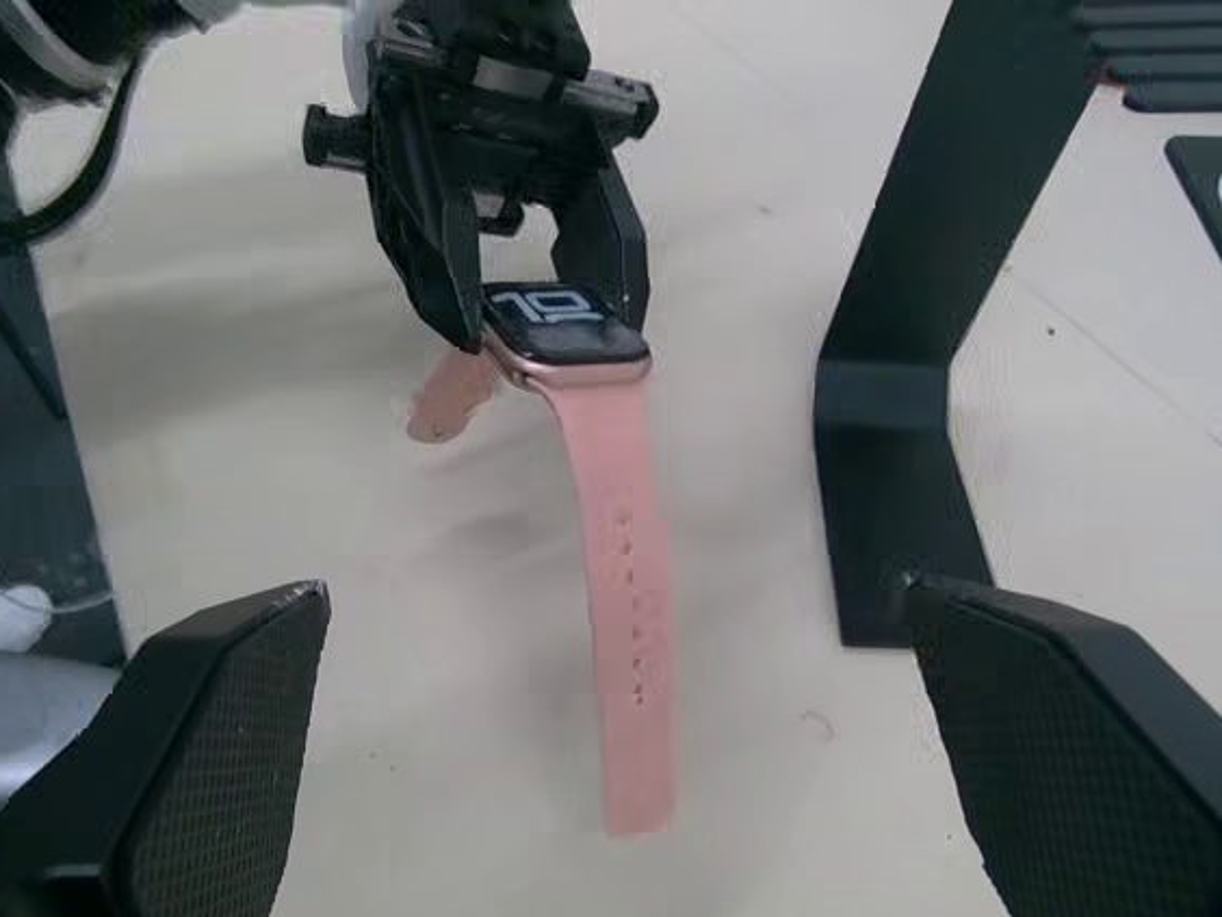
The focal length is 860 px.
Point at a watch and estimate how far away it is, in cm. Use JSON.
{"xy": [555, 341], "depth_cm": 18.7}
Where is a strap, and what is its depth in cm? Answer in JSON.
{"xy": [603, 421], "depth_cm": 18.5}
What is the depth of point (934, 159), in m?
0.25
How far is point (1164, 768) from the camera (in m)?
0.06
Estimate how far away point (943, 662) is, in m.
0.09
